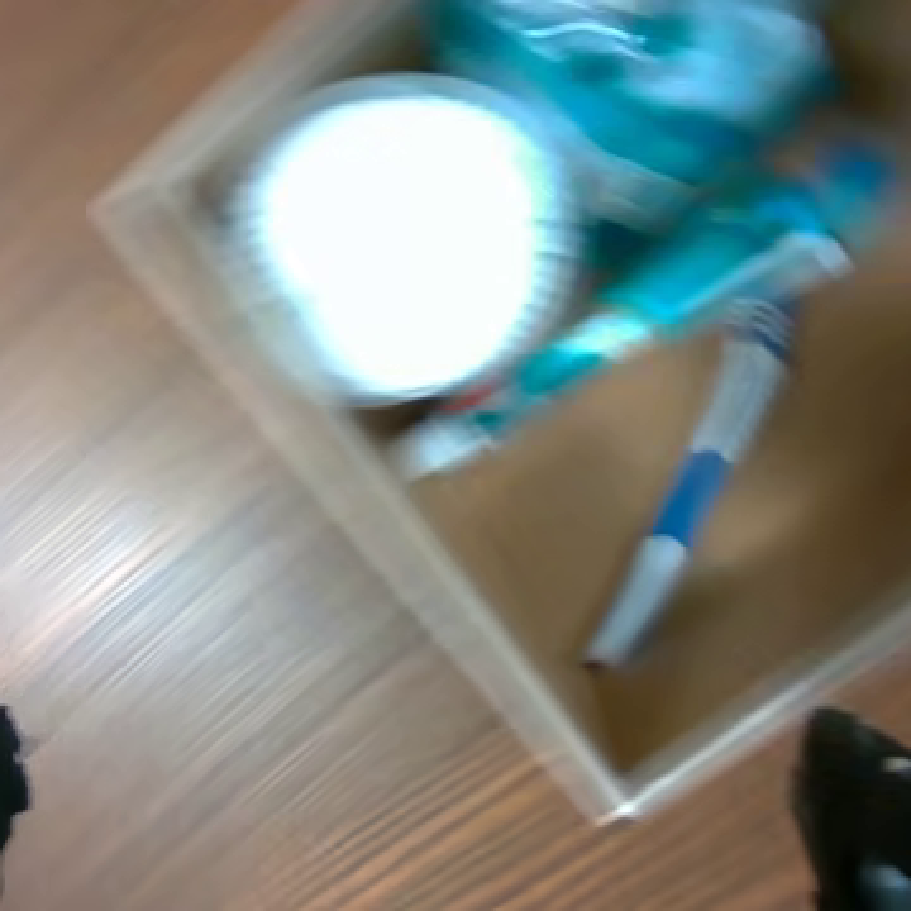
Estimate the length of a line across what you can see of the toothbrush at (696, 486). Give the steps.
Actual span: about 13.2 cm
Edge pixels: (619, 664), (777, 305)
Apparent span = sqrt((777 - 619)^2 + (664 - 305)^2) = 392 px
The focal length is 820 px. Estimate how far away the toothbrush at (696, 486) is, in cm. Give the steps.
Depth = focal length * actual span / apparent span = 820 * 13.2 / 392 = 27.6 cm
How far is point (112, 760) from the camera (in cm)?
31.5
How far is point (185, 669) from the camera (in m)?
0.308
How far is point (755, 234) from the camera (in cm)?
26.0
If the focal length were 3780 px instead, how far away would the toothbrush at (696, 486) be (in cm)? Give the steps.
Depth = focal length * actual span / apparent span = 3780 * 13.2 / 392 = 127.3 cm
